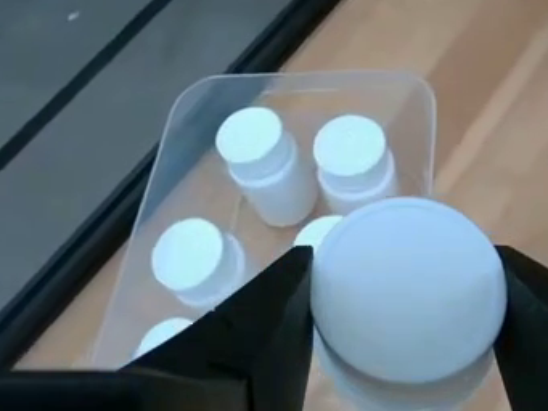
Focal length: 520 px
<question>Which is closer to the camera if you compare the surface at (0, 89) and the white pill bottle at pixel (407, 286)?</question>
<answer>The white pill bottle at pixel (407, 286).</answer>
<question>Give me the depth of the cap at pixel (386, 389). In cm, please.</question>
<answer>That's 8.6 cm.</answer>
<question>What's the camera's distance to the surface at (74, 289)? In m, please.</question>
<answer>It's roughly 0.338 m from the lens.</answer>
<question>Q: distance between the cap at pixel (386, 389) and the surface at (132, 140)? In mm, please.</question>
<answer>Estimated: 1493 mm.</answer>
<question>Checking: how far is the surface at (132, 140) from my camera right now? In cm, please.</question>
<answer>Maybe 150.6 cm.</answer>
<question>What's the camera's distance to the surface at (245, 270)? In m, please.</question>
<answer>It's roughly 0.259 m from the lens.</answer>
